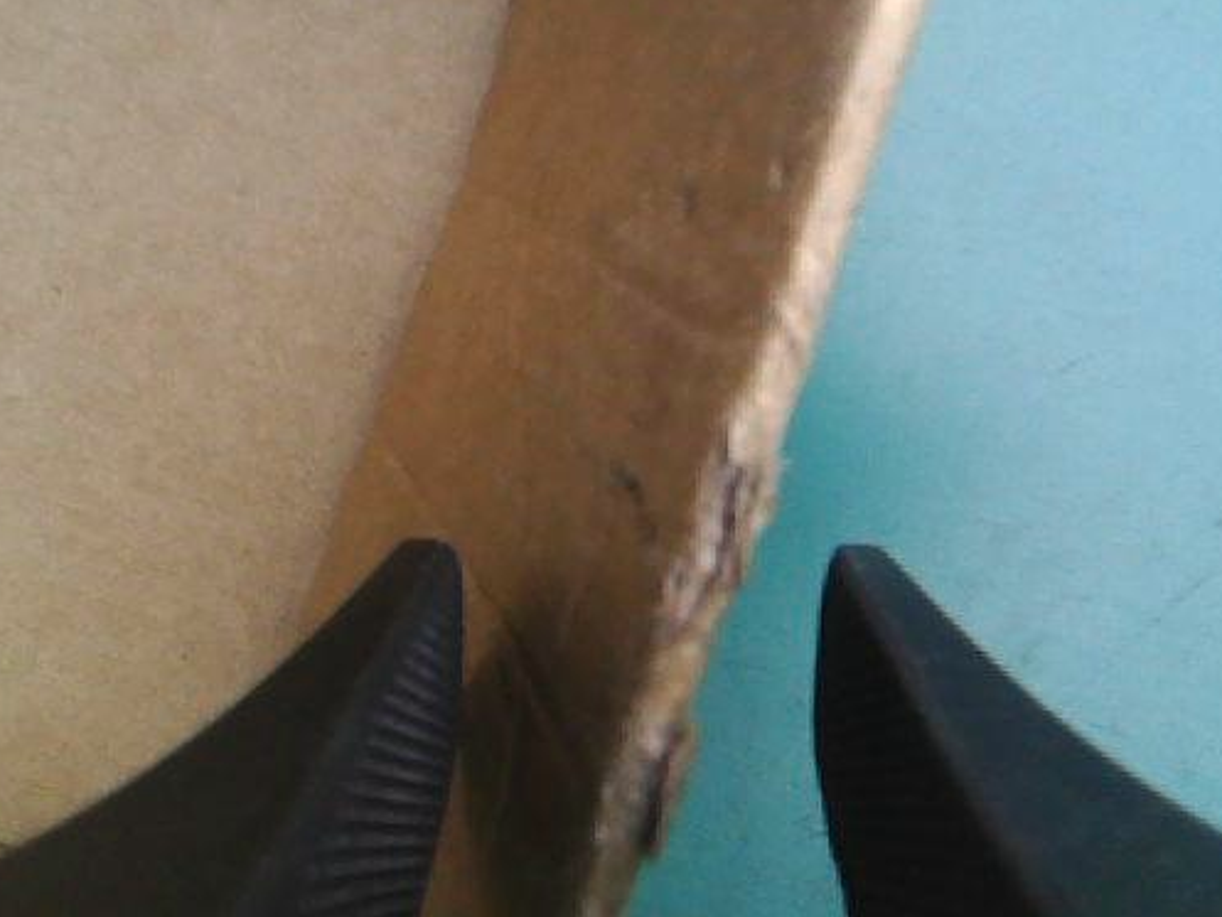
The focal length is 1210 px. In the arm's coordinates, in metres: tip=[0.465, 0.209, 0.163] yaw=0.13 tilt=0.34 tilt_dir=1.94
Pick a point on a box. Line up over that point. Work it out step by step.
Box: pixel (352, 173)
Where the gripper would land: (640, 631)
Error right in the image ≈ -0.049 m
Error up in the image ≈ 0.050 m
Image right, in the arm's axes = (cos(yaw), sin(yaw)) = (cos(0.13), sin(0.13)) = (0.992, 0.130)
Image up, in the arm's axes = (-sin(yaw), cos(yaw)) = (-0.130, 0.992)
Move = error right × image right + error up × image up = -0.049 × (0.992, 0.130) + 0.050 × (-0.130, 0.992) = (-0.055, 0.043) m
Goal = tip + move = (0.465, 0.209) + (-0.055, 0.043) = (0.410, 0.252) m
Length of the move = √((-0.055)² + 0.043²) = 0.070 m
Lined up before moving (within 0.02 m)? 0.070 ≥ 0.02, so no
